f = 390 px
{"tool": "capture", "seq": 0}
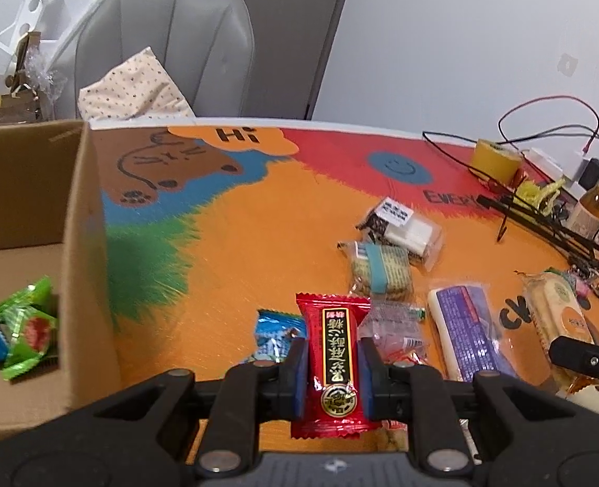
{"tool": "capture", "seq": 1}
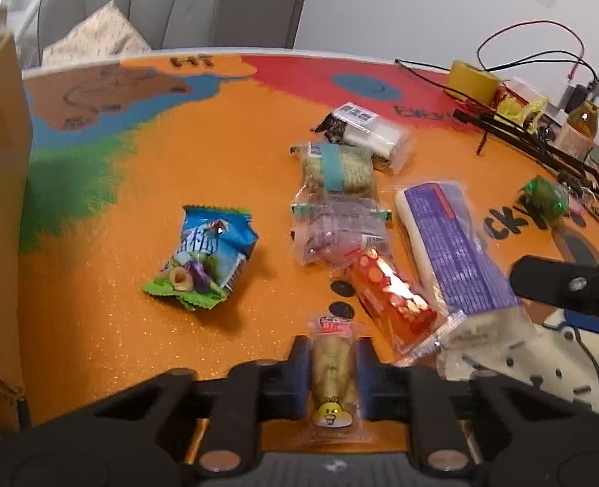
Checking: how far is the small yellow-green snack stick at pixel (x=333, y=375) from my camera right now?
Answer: about 12.9 centimeters
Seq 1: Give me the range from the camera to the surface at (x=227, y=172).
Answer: about 26.5 centimeters
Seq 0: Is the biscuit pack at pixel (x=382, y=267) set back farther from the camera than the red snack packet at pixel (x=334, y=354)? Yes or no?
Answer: yes
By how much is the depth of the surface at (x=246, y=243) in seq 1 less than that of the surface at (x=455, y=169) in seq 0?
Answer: 38.2 centimeters
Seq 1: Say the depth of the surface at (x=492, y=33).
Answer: about 84.5 centimeters
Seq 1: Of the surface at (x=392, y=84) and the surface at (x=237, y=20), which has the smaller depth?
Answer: the surface at (x=392, y=84)
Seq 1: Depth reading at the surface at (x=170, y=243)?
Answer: about 20.7 centimeters
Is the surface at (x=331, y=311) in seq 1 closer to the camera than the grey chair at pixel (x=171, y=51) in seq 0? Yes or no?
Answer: yes
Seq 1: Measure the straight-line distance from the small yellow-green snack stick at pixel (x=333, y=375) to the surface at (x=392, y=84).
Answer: about 46.4 centimeters
